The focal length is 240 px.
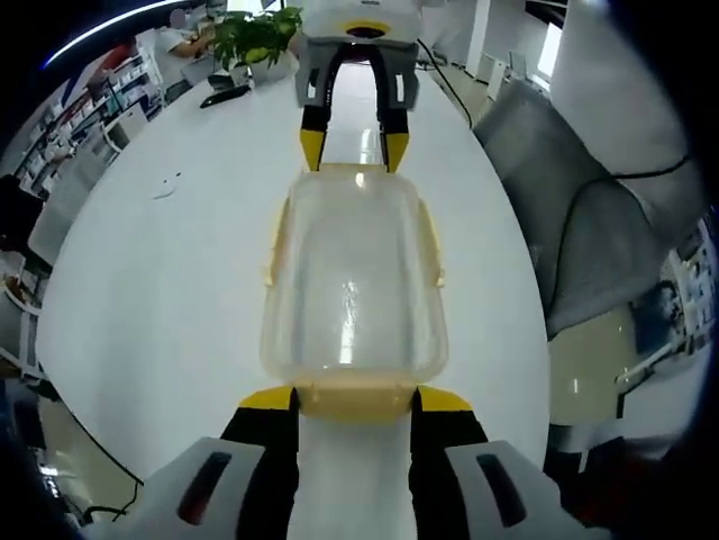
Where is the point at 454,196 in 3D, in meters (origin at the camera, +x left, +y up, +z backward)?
(-0.136, 0.114, -0.298)

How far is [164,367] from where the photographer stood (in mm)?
192

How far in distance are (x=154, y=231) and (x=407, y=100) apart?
395mm

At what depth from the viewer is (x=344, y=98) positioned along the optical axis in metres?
0.447

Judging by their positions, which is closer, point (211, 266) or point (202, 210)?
point (211, 266)

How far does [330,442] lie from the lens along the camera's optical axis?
0.173 m

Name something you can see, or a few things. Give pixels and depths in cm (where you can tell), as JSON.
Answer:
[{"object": "clear plastic food container", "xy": [354, 280]}, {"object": "yellow side latches", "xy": [273, 242]}, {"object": "white table", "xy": [157, 280], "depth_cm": 23.8}, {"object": "grey chair", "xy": [597, 225]}, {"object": "potted plant", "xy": [253, 34]}]

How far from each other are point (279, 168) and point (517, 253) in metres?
0.360

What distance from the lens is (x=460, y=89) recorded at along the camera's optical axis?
231.1 centimetres

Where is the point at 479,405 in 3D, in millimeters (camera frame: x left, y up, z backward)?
(-119, -123, -185)

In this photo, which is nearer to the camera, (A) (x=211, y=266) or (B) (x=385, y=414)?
(B) (x=385, y=414)

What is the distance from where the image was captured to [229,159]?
1.120 feet

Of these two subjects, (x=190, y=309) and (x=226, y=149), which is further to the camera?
(x=226, y=149)

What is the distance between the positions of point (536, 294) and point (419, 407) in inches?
9.89

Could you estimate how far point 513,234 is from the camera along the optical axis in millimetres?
274

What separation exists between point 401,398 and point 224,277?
228 mm

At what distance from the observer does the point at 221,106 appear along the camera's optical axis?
0.485 m

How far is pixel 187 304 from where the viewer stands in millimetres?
226
